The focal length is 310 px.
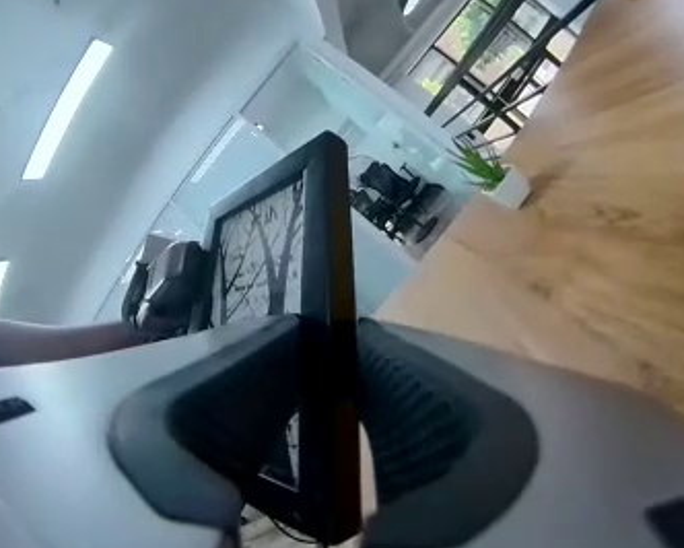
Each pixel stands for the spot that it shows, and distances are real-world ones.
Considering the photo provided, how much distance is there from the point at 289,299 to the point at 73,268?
4.092m

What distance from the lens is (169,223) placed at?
9.171ft

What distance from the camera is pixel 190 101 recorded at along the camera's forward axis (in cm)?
239.1

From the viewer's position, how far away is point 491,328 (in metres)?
0.318

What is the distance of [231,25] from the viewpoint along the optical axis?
215.5 centimetres

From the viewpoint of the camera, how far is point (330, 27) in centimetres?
207.9

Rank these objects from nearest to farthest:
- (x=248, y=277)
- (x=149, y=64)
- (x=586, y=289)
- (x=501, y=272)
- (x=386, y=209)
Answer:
(x=248, y=277) → (x=586, y=289) → (x=501, y=272) → (x=149, y=64) → (x=386, y=209)

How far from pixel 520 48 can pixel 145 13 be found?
18.697 ft

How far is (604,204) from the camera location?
0.246m

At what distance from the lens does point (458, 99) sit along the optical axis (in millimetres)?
2565

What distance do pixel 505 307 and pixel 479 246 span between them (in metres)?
0.168

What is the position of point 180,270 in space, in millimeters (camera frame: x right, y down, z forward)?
(-91, 2, 169)

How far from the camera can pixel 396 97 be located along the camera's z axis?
2308 millimetres

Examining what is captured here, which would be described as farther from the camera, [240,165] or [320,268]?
[240,165]

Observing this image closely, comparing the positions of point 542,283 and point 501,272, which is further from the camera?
point 501,272

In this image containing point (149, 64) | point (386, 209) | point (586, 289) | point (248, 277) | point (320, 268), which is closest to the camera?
point (320, 268)

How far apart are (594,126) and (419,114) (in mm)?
2347

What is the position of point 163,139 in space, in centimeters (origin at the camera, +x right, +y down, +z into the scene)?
(-171.9, -118.6, 250.2)

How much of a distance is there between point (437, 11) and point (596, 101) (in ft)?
17.660

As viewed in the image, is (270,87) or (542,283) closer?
(542,283)

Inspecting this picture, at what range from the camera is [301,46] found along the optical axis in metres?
2.226

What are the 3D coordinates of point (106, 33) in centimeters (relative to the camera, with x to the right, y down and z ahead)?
(-195.9, -177.5, 160.8)

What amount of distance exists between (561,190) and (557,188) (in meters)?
0.013
